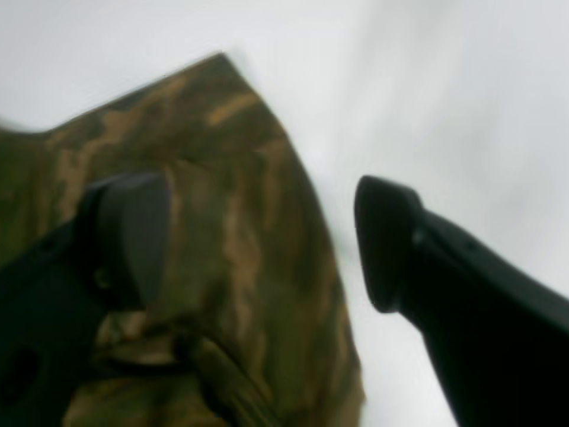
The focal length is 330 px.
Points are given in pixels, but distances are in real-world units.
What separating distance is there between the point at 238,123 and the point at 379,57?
10.5cm

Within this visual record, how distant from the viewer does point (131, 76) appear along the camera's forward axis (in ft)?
0.779

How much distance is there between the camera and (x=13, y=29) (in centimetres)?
25.1

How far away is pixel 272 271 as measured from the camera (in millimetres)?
212

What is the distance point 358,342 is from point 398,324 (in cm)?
2.8

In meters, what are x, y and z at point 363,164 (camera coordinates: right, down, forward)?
(0.051, -0.032, 0.218)

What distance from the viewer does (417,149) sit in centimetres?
21.6

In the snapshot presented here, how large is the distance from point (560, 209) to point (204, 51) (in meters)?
0.254

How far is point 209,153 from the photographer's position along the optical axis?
0.720ft

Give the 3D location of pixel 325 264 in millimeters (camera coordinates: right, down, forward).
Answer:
(26, 34, 215)

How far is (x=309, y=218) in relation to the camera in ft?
0.714

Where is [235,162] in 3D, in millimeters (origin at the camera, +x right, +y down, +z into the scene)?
(-34, -35, 219)

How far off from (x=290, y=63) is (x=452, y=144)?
0.120m

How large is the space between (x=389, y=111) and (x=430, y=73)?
0.036 m

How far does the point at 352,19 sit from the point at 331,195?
0.409 feet

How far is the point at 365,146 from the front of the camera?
0.719 feet

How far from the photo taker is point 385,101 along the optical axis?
0.725 ft

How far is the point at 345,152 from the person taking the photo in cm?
22.0
